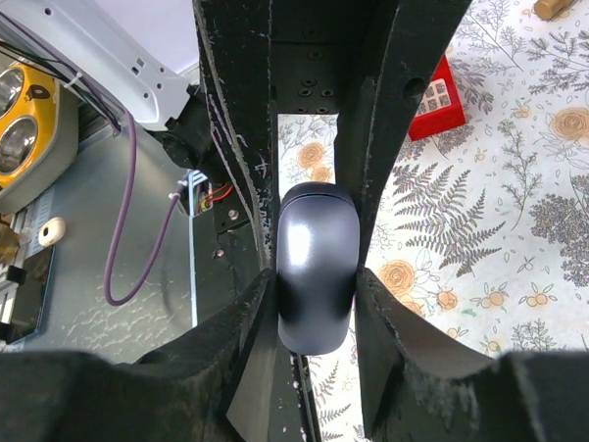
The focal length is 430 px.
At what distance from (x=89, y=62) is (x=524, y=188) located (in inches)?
17.54

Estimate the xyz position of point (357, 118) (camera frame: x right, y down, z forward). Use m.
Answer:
(0.023, -0.037, 0.153)

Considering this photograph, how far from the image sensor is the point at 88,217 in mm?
761

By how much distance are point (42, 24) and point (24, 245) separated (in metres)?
0.57

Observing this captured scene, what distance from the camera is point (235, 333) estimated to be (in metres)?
0.09

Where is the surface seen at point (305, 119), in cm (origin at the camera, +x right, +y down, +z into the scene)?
(1.6, -14.4, 60.2)

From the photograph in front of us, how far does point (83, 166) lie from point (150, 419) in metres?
0.91

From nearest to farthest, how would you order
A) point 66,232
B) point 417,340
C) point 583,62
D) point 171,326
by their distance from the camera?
point 417,340 → point 583,62 → point 171,326 → point 66,232

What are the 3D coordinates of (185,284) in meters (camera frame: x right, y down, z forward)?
(-0.143, 0.084, 0.569)

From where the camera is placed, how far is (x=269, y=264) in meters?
0.16

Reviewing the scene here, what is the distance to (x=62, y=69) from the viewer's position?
0.67 m

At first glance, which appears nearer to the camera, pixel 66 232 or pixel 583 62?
pixel 583 62

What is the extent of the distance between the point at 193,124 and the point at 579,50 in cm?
44.0

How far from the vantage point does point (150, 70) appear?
460 millimetres

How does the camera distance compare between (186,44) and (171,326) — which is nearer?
(171,326)

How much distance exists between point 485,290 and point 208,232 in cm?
36.4

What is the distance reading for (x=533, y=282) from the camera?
0.36 m

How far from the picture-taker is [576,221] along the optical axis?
1.211ft

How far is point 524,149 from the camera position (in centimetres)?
42.2

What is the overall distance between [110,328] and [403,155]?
0.46m

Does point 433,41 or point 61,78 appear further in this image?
point 61,78

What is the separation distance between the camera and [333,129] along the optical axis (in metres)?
0.57

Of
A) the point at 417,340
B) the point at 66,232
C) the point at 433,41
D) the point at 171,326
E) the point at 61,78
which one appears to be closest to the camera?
the point at 417,340
